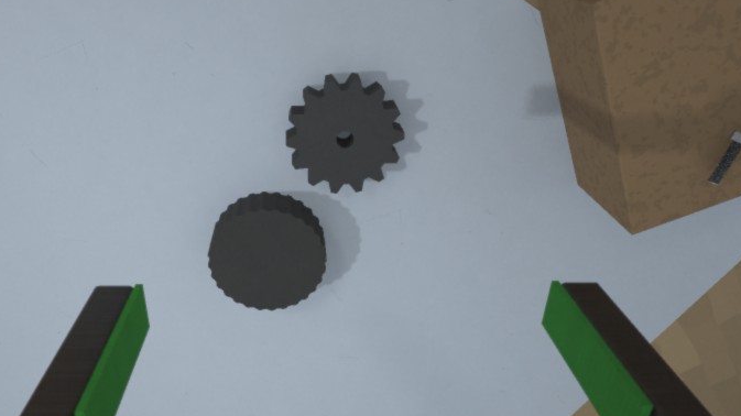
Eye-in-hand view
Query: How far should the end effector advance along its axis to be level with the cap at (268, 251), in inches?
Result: 4.9in
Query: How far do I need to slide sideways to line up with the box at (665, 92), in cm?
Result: right by 11.6cm
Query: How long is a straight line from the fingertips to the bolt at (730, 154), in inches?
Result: 6.6in
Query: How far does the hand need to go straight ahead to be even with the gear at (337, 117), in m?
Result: 0.129m
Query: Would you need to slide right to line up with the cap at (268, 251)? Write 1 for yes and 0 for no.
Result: 0
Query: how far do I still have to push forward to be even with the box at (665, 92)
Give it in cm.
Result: 9.1cm
